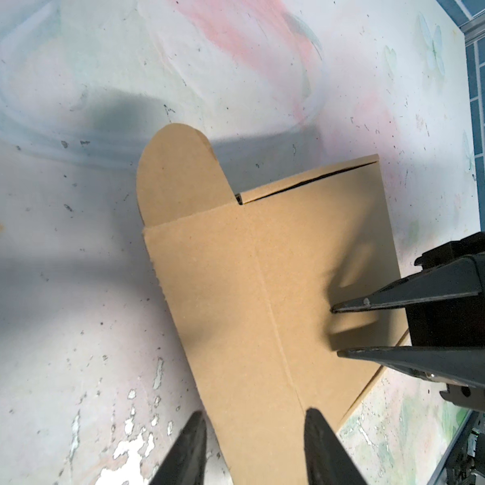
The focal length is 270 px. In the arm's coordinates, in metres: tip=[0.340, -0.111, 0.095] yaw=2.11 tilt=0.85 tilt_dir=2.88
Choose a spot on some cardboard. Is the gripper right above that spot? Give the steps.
Cardboard: pixel (266, 255)
Going straight down, the gripper lands at: (210, 387)
Offset right in the picture ≈ 0.034 m
Offset up in the picture ≈ 0.057 m
Picture right, in the arm's axes = (cos(yaw), sin(yaw)) = (cos(2.11), sin(2.11)) = (-0.513, 0.858)
Picture up, in the arm's axes = (-sin(yaw), cos(yaw)) = (-0.858, -0.513)
Move = offset right · picture right + offset up · picture up = 0.034 · (-0.513, 0.858) + 0.057 · (-0.858, -0.513) = (-0.066, 0.000) m
Target = tip + move = (0.340, -0.111) + (-0.066, 0.000) = (0.274, -0.111) m
Length of the move = √((-0.066)² + 0.000²) = 0.066 m
Lined up (within 0.02 m)? 0.066 ≥ 0.02, so no
